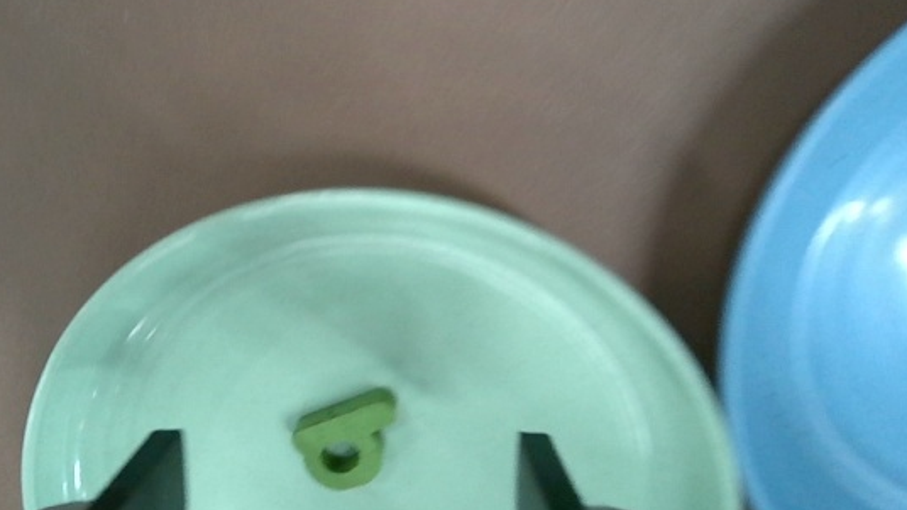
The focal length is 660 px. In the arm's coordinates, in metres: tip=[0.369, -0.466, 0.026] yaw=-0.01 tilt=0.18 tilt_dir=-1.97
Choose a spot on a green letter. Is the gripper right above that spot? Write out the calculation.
Green letter: at (344, 434)
Going straight down, the gripper lands at: (361, 424)
Error right in the image ~ -0.005 m
Error up in the image ~ -0.003 m
Image right, in the arm's axes = (cos(yaw), sin(yaw)) = (cos(-0.01), sin(-0.01)) = (1.000, -0.010)
Image up, in the arm's axes = (-sin(yaw), cos(yaw)) = (0.010, 1.000)
Move = error right * image right + error up * image up = -0.005 * (1.000, -0.010) + (-0.003) * (0.010, 1.000) = (-0.005, -0.003) m
New position = tip + move = (0.369, -0.466) + (-0.005, -0.003) = (0.364, -0.469) m
Distance to move = sqrt((-0.005)**2 + (-0.003)**2) = 0.006 m
Lined up (within 0.02 m)? 0.006 < 0.02, so yes
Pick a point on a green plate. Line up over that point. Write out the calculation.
Green plate: at (185, 305)
Going straight down, the gripper lands at: (361, 424)
Error right in the image ~ -0.049 m
Error up in the image ~ 0.035 m
Image right, in the arm's axes = (cos(yaw), sin(yaw)) = (cos(-0.01), sin(-0.01)) = (1.000, -0.010)
Image up, in the arm's axes = (-sin(yaw), cos(yaw)) = (0.010, 1.000)
Move = error right * image right + error up * image up = -0.049 * (1.000, -0.010) + 0.035 * (0.010, 1.000) = (-0.049, 0.035) m
New position = tip + move = (0.369, -0.466) + (-0.049, 0.035) = (0.320, -0.431) m
Distance to move = sqrt((-0.049)**2 + 0.035**2) = 0.060 m
Lined up to begin with (within 0.02 m)? 0.060 >= 0.02, so no
